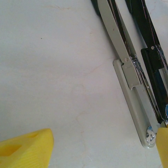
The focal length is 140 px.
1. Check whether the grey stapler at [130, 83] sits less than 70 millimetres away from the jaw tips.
no
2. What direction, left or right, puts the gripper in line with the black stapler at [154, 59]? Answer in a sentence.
The side of the gripper that the black stapler at [154, 59] is on is the right.
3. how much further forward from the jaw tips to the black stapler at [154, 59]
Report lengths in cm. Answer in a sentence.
The black stapler at [154, 59] lies ahead of the gripper tips, along the gripper axis, by 18 centimetres.
